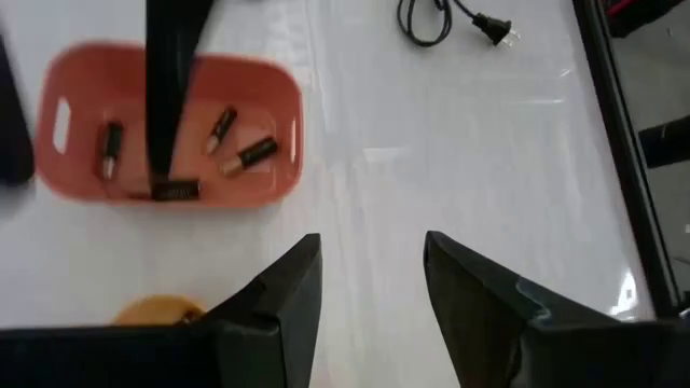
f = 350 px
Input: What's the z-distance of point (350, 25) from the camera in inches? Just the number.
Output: 13
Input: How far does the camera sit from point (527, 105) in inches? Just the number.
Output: 15
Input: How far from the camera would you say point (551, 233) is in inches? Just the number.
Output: 14
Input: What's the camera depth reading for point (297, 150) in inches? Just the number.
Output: 10
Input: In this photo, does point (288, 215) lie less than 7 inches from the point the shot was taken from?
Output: No
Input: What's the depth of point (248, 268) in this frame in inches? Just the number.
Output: 11
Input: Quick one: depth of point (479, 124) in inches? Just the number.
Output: 14
